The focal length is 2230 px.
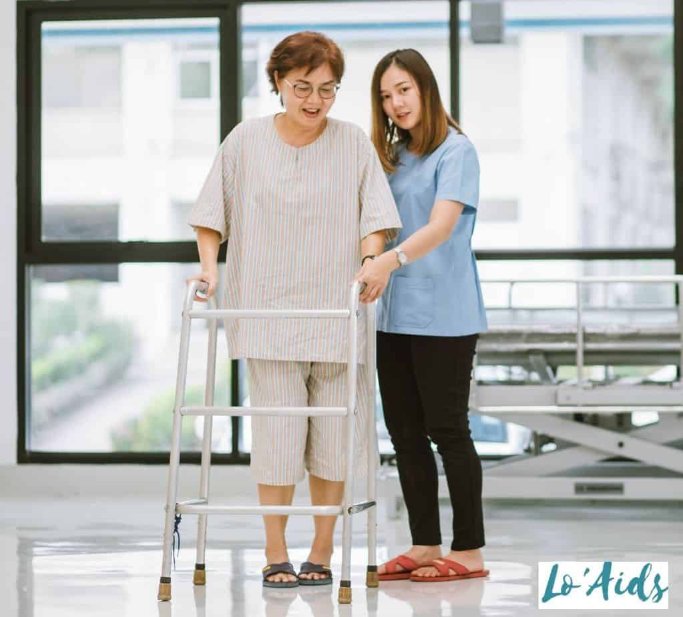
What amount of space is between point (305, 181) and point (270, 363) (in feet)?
1.49

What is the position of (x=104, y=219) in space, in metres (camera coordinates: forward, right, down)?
(9.78, -1.04, -0.39)

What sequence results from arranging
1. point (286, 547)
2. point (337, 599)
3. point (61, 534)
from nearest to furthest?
point (337, 599) < point (286, 547) < point (61, 534)

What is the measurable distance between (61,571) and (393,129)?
4.99ft

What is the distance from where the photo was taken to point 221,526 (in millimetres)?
7598

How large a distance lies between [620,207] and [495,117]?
0.65 meters

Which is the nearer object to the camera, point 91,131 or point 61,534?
point 61,534

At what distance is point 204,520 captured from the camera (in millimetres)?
5574

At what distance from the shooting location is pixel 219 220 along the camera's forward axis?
18.0 feet

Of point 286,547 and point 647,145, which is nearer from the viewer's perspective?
point 286,547

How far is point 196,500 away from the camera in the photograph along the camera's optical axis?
17.3ft

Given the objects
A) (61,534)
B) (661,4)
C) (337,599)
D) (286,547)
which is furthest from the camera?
(661,4)

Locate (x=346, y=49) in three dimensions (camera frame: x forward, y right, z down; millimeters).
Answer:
(9617, 23, -1117)

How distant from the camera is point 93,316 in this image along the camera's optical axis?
9.82 m

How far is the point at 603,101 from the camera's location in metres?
9.41

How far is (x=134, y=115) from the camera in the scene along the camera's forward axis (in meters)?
9.80

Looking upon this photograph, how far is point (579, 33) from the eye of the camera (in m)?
9.45

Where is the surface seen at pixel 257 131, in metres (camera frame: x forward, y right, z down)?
(5.55, -0.21, -0.44)

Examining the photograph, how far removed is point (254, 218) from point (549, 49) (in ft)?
13.8

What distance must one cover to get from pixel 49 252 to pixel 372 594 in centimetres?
456

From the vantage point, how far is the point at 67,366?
9875 millimetres

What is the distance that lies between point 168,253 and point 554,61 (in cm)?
183
